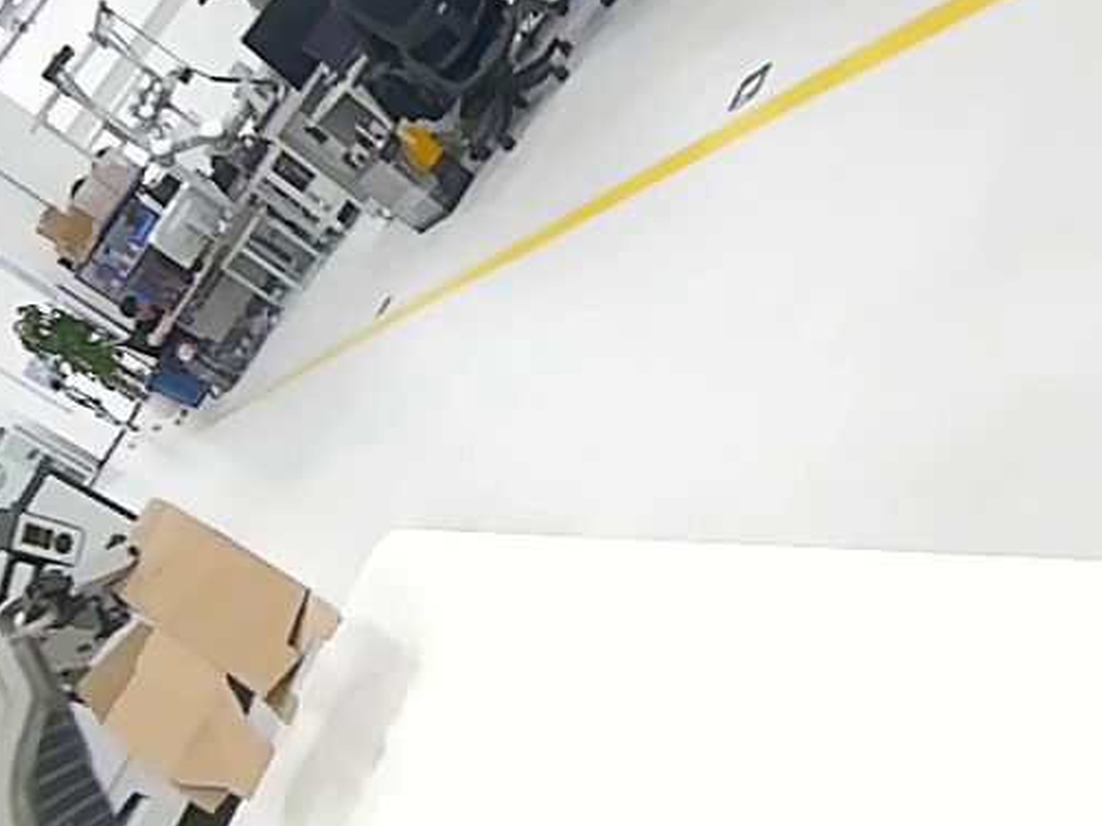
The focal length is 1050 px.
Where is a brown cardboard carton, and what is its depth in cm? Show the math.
Position in the image: (171, 713)
Endpoints: (144, 762), (220, 671)
Span in the image = sqrt((220 - 144)^2 + (762 - 671)^2) = 119 px
Actual span ≈ 7.8 cm
Distance from the camera = focal length * actual span / span in the image = 1050 * 7.8 / 119 = 68.8 cm
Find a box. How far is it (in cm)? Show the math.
Position in the image: (209, 592)
Endpoints: (137, 545), (303, 656)
Span in the image = sqrt((303 - 137)^2 + (656 - 545)^2) = 200 px
Actual span ≈ 14.7 cm
Distance from the camera = focal length * actual span / span in the image = 1050 * 14.7 / 200 = 77.2 cm
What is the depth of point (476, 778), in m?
0.566
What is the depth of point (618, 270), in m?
2.047
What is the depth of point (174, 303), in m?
4.046
